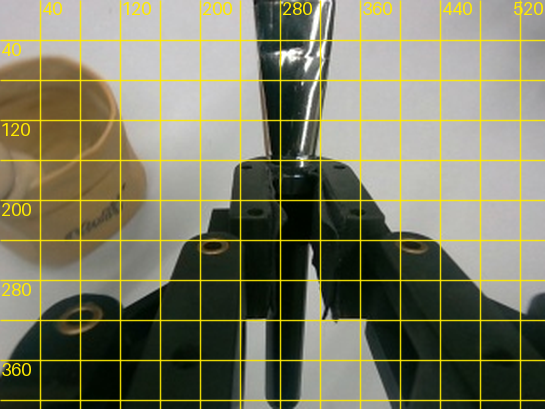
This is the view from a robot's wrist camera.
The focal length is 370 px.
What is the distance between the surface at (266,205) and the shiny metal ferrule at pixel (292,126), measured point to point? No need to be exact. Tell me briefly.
It's about 2cm.

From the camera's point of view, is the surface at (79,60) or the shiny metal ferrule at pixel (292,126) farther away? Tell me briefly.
Looks like the surface at (79,60).

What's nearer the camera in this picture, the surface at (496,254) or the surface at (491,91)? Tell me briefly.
Pretty sure it's the surface at (496,254).

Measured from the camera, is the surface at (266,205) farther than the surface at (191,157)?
no

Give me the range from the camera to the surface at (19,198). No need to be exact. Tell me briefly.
About 14cm.

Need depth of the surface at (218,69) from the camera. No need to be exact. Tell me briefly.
Depth: 28cm.

